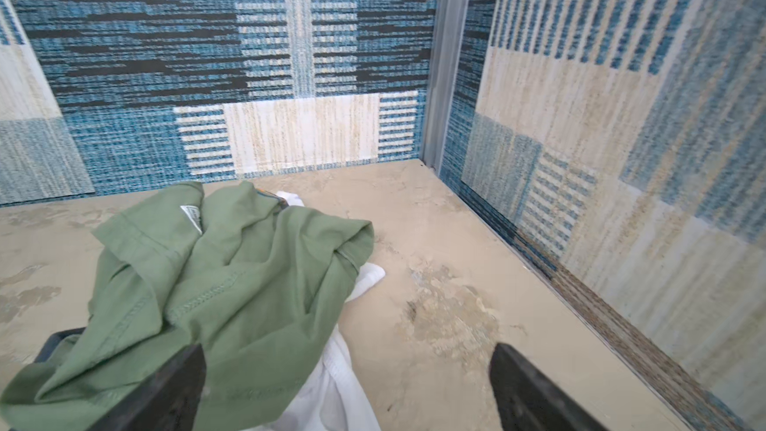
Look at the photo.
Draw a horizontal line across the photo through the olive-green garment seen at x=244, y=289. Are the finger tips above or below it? Below.
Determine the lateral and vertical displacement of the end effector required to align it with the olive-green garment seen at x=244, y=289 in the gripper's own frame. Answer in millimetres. Left 59 millimeters, then down 38 millimeters.
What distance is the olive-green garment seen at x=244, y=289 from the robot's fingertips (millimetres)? Around 101 millimeters.
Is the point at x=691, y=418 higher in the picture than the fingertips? No.
